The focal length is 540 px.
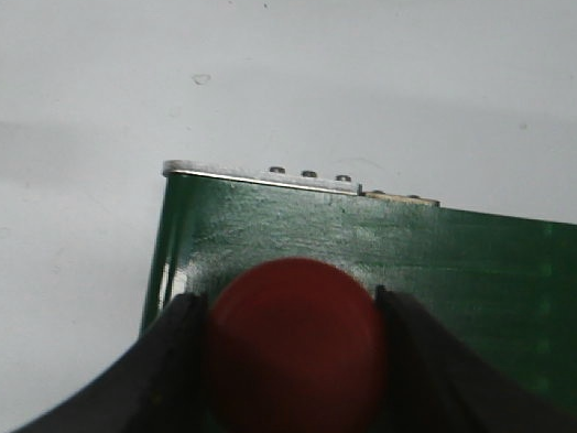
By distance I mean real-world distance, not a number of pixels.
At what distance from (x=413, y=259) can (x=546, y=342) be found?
0.060 m

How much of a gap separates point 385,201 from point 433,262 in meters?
0.031

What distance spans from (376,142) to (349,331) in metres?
0.202

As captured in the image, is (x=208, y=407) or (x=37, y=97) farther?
(x=37, y=97)

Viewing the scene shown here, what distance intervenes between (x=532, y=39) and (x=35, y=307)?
1.003ft

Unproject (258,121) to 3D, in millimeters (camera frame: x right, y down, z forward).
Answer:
(-16, -51, 294)

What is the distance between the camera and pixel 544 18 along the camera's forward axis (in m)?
0.317

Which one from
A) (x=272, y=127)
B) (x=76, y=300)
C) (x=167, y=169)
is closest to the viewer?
(x=167, y=169)

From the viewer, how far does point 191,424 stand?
97 millimetres

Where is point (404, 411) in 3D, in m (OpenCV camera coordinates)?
(0.020, 0.034, 0.096)

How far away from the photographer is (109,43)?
0.963 feet

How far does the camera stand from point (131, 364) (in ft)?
0.270

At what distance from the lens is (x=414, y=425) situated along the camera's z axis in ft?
0.298

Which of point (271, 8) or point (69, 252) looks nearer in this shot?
point (69, 252)

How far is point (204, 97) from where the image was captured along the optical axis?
0.962 ft

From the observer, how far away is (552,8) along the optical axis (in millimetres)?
318

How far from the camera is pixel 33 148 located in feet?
0.918

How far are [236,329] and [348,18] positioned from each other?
244 mm

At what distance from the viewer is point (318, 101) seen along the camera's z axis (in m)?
0.298

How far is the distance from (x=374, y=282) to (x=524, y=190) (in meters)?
0.133

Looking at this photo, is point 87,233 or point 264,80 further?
point 264,80

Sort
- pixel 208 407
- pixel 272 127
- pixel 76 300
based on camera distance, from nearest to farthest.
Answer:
pixel 208 407
pixel 76 300
pixel 272 127

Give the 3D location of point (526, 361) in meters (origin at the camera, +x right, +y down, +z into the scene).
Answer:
(0.092, 0.056, 0.213)
